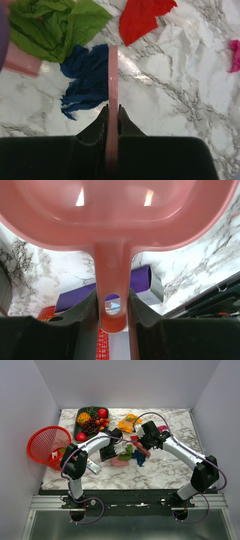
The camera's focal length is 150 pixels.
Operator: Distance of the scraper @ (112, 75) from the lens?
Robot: About 5.4 inches.
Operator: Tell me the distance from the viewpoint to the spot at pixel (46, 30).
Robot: About 8.5 inches.
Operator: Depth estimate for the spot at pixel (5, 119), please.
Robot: About 10.0 inches.
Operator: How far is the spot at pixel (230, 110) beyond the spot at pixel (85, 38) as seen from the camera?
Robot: About 4.1 inches.
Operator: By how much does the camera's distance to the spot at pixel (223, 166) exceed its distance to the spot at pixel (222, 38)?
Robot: About 4.3 inches.
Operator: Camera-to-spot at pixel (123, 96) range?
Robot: About 11.0 inches.
